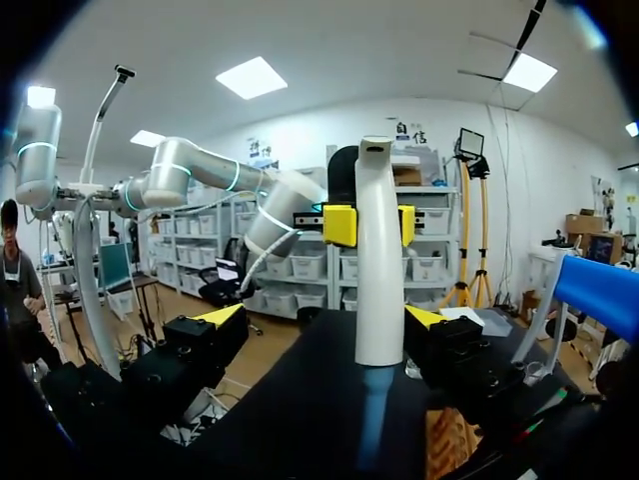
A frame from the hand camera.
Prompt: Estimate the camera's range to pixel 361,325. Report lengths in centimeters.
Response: 9.3

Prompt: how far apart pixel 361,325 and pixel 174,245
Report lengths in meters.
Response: 3.501

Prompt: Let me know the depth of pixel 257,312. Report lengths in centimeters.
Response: 234.1

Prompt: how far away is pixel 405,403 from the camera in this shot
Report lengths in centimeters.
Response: 26.1

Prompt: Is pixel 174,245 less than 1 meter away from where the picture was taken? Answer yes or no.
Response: No.

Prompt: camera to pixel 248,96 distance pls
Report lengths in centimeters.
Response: 203.5

